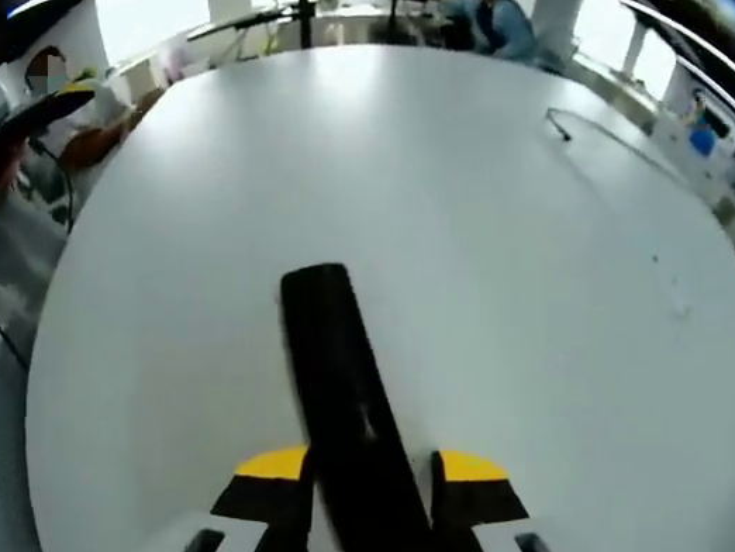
- Taking depth into account, what's the distance between pixel (361, 390) and pixel (159, 480)?
- around 12.1 cm
- Please identify which of pixel (159, 480) and pixel (539, 121) is nearest the camera.
- pixel (159, 480)
- Is it the case that pixel (504, 104) is closer to the camera than pixel (361, 178)? True or false?
- false
